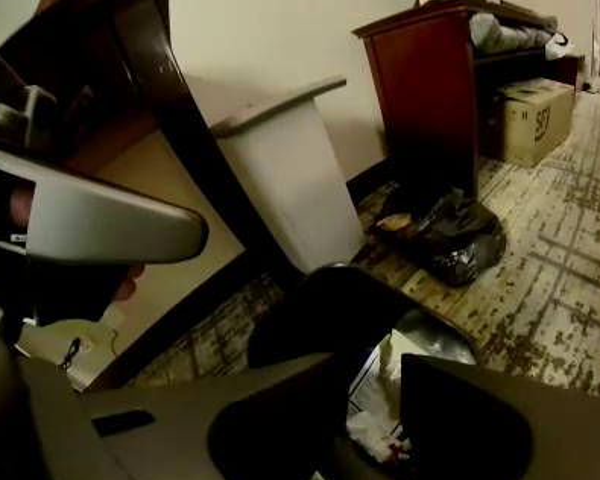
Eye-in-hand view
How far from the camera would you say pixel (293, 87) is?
714 mm
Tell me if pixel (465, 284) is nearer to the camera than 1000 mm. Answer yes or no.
Yes
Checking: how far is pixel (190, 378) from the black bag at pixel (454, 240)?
928 mm
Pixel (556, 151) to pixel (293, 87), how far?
1303 mm
